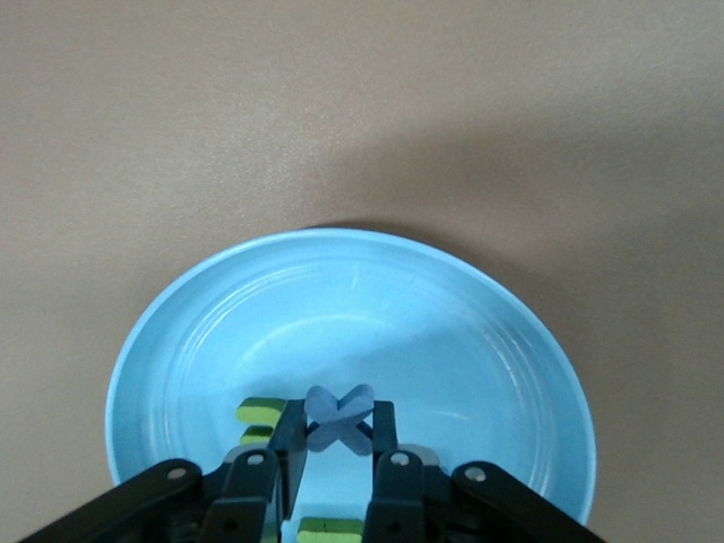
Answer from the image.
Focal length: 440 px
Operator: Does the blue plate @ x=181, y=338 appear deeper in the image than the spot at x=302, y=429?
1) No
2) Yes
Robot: 2) Yes
